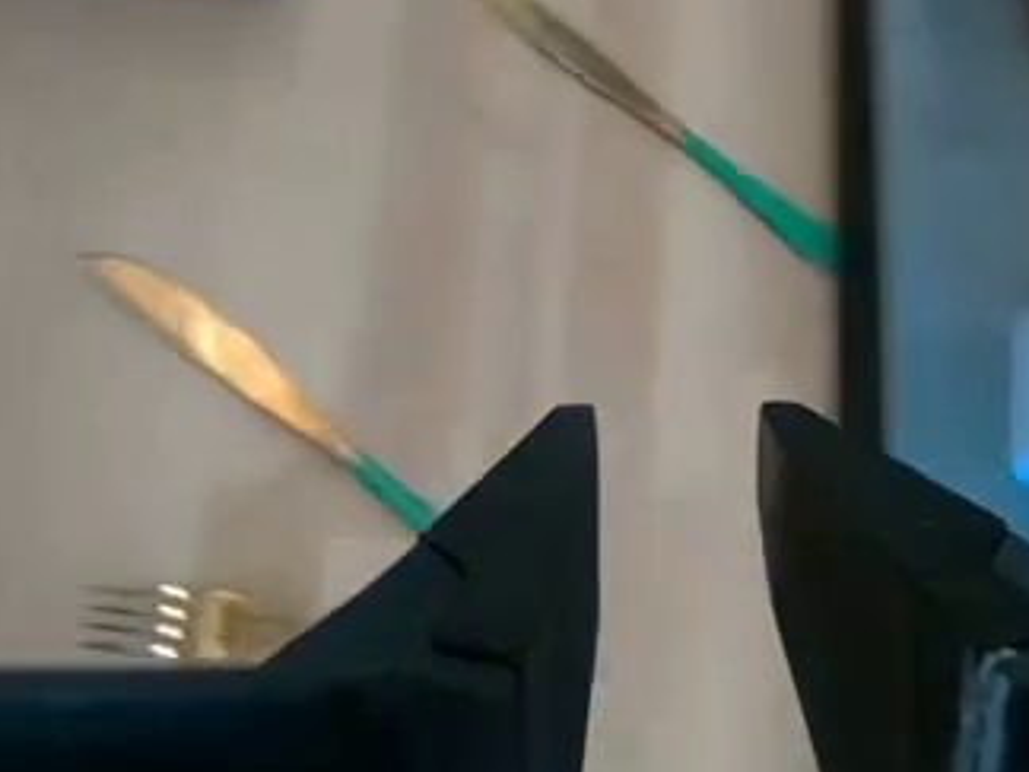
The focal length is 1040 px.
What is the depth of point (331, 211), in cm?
44.6
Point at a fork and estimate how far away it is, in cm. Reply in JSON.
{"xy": [150, 621], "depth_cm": 38.1}
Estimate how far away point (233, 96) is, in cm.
44.3
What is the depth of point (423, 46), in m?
0.482
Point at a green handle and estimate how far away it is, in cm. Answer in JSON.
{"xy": [808, 236], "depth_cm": 53.3}
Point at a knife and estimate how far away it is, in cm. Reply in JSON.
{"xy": [531, 20], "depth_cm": 50.7}
